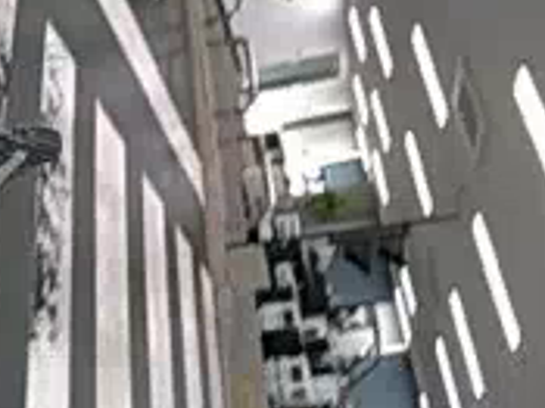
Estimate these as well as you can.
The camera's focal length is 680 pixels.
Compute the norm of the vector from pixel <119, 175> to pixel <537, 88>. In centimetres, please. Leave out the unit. 284
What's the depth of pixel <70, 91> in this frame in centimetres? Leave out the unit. 350
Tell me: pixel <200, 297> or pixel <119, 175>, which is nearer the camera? pixel <119, 175>
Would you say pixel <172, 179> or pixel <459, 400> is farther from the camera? pixel <459, 400>
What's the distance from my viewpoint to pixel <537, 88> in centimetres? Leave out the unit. 477
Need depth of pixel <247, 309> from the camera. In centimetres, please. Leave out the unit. 800
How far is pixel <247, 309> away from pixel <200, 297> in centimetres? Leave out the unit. 182
